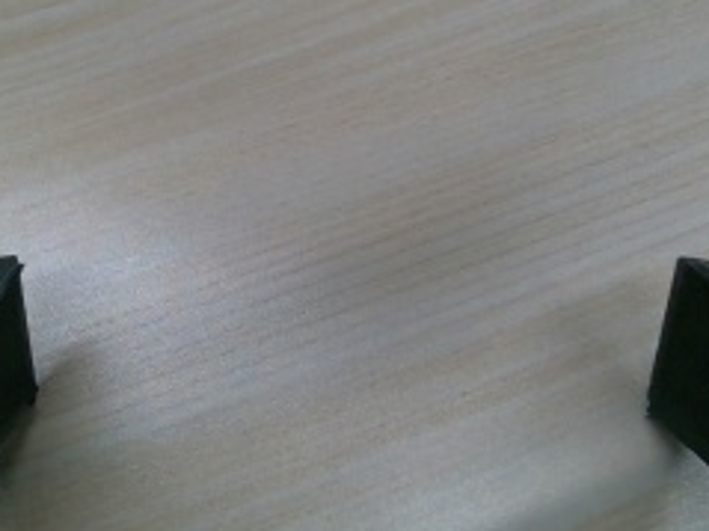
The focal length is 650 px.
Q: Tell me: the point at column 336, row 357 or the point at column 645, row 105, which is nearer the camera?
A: the point at column 336, row 357
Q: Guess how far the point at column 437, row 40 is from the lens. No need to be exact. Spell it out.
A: thirteen centimetres
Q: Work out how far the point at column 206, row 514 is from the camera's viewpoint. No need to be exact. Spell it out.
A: nine centimetres
